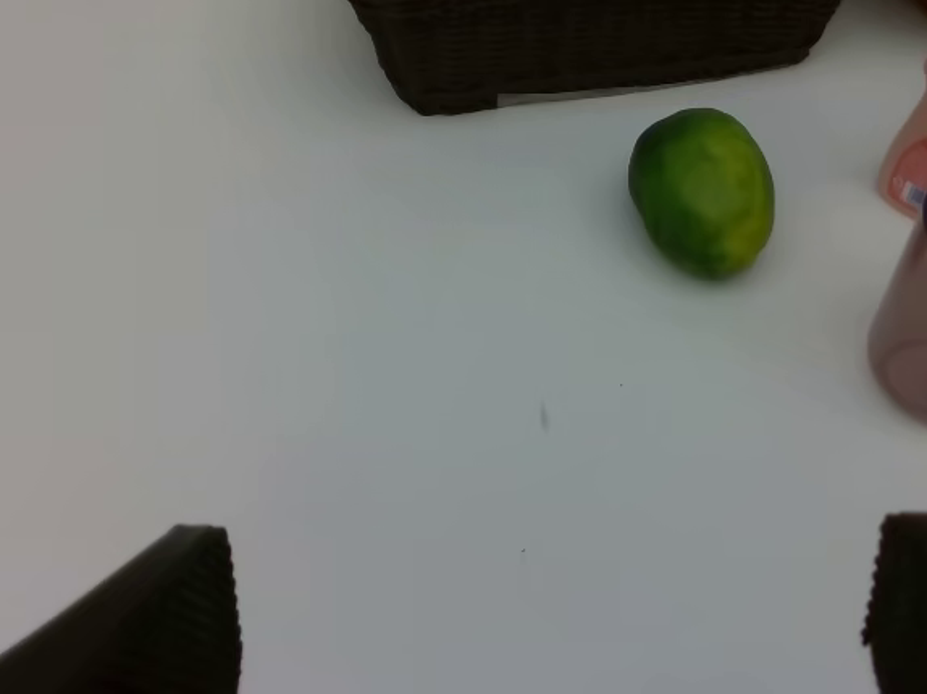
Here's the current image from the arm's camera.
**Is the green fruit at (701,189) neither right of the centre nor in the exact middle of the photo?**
No

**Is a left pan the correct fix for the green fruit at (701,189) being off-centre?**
No

